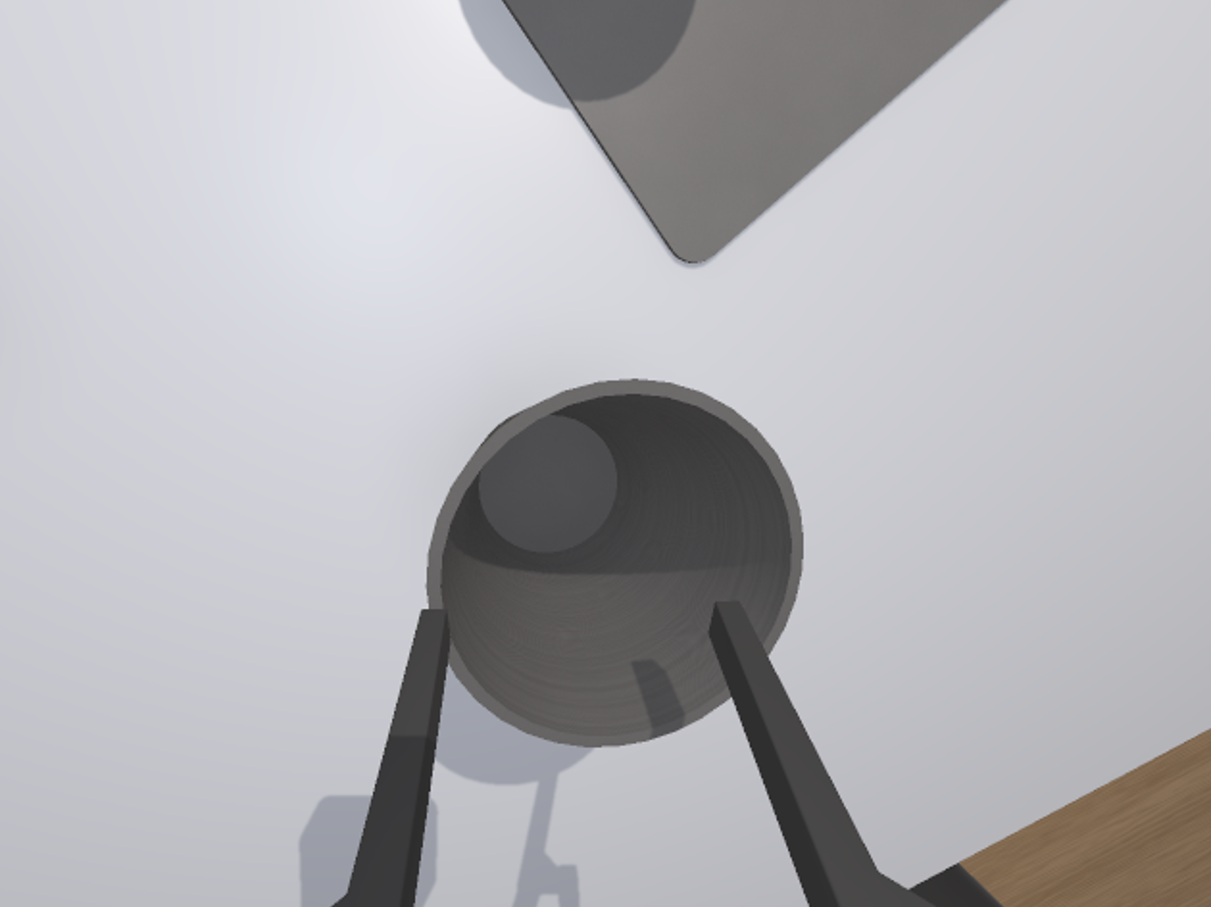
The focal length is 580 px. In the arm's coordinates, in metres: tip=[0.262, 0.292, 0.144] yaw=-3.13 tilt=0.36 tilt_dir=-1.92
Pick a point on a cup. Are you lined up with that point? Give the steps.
Cup: pixel (612, 560)
Where the gripper would land: (519, 500)
Gap right in the picture: about 0.031 m
Gap up in the picture: about -0.018 m
Picture right, in the arm's axes = (cos(yaw), sin(yaw)) = (cos(-3.13), sin(-3.13)) = (-1.000, -0.012)
Picture up, in the arm's axes = (-sin(yaw), cos(yaw)) = (0.012, -1.000)
Move = gap right * picture right + gap up * picture up = 0.031 * (-1.000, -0.012) + (-0.018) * (0.012, -1.000) = (-0.031, 0.018) m
New position = tip + move = (0.262, 0.292) + (-0.031, 0.018) = (0.231, 0.310) m
Length of the move = sqrt((-0.031)^2 + 0.018^2) = 0.036 m
Lined up (within 0.02 m)? 0.036 >= 0.02, so no
